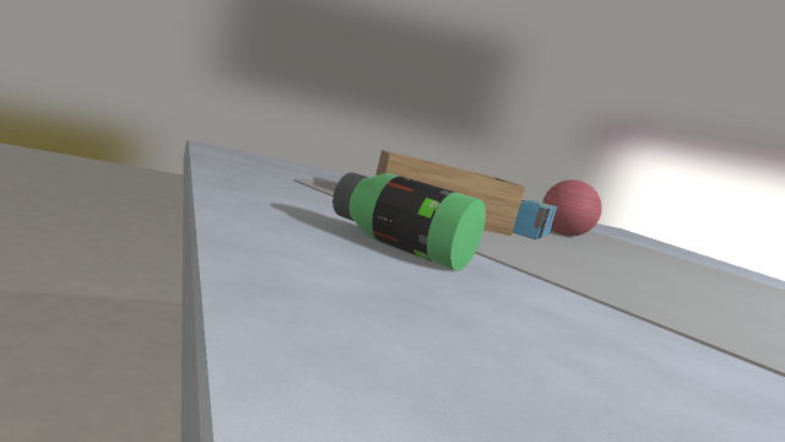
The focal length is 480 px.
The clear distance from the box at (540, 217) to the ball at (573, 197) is 0.8 cm.
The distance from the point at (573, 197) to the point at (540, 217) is 9.3 cm.
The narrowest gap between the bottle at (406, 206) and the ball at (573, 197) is 28.5 cm.
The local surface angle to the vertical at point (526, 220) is 0 deg.
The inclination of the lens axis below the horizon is 9 deg.
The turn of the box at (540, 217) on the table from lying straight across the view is 62 deg.
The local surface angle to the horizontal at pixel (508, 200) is 90 deg.
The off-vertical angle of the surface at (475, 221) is 0 deg.
